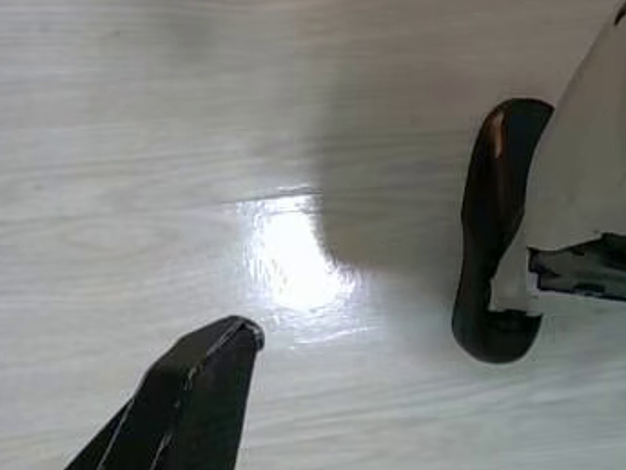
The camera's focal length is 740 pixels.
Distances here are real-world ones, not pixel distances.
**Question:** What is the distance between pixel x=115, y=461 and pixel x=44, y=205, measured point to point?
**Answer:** 48.9 centimetres

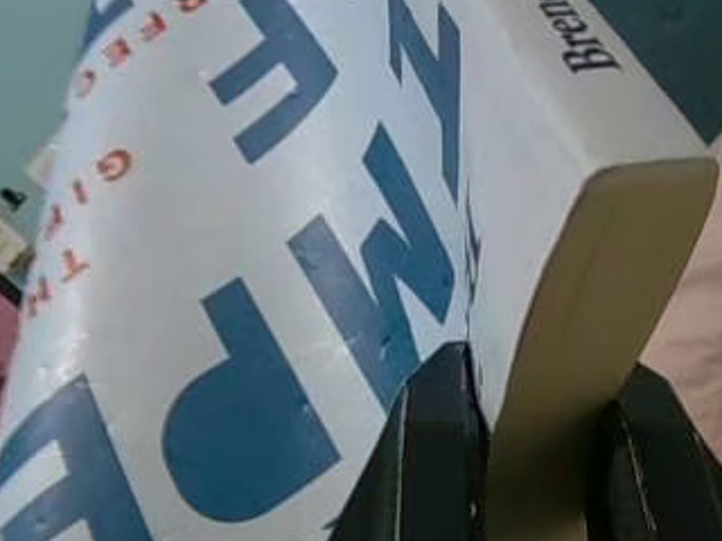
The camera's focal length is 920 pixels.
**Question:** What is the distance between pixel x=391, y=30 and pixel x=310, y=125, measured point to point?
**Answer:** 2.9 centimetres

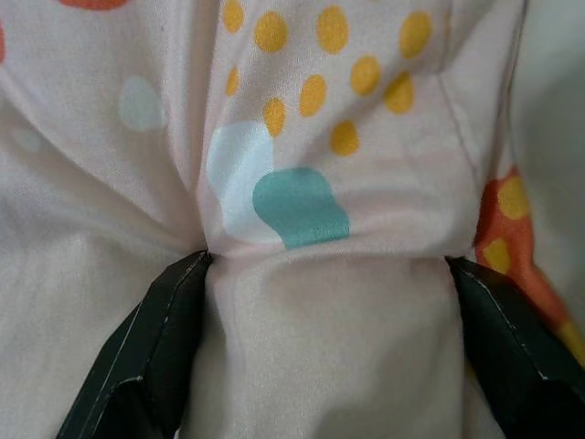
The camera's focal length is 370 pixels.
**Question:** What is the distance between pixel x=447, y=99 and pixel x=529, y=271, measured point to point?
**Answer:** 4.6 centimetres

